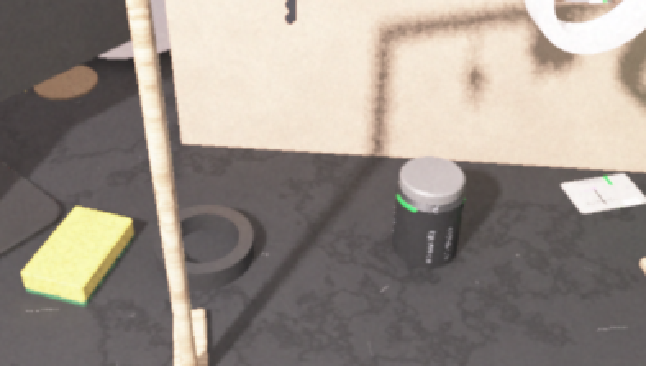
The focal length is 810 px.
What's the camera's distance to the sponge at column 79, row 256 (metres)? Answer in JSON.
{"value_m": 0.829}
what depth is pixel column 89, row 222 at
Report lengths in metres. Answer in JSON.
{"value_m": 0.869}
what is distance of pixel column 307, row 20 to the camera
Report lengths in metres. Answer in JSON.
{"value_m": 0.899}
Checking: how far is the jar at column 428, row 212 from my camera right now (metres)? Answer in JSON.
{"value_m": 0.804}
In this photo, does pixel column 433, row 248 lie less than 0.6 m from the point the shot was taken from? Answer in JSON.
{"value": false}
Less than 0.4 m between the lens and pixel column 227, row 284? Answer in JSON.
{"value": false}
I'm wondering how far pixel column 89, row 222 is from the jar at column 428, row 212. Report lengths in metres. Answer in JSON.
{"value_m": 0.363}
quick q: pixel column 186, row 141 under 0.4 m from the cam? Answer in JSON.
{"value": false}
